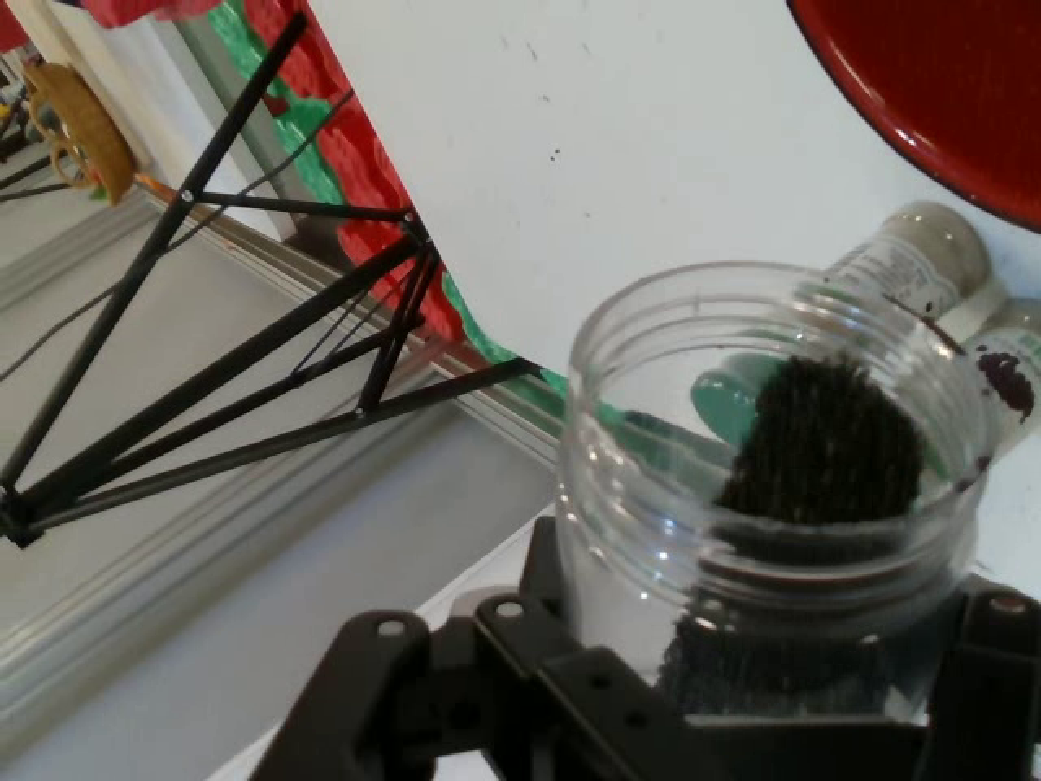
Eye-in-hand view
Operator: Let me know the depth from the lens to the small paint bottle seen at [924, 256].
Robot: Close to 31.9 centimetres.
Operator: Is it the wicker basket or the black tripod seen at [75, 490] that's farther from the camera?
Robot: Looks like the wicker basket.
